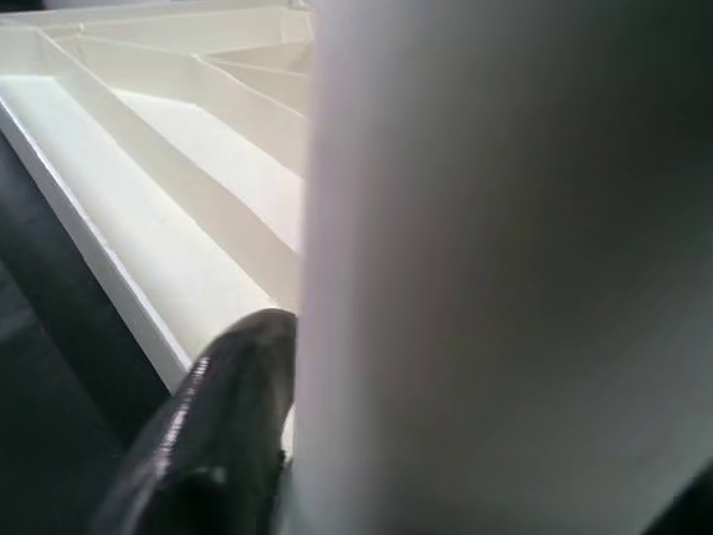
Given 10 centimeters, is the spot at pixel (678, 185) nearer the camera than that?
yes
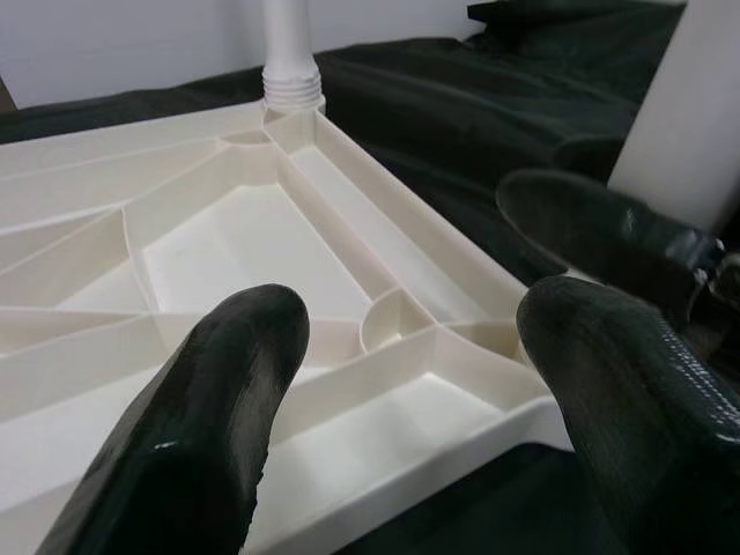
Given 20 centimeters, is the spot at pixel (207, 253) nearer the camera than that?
no
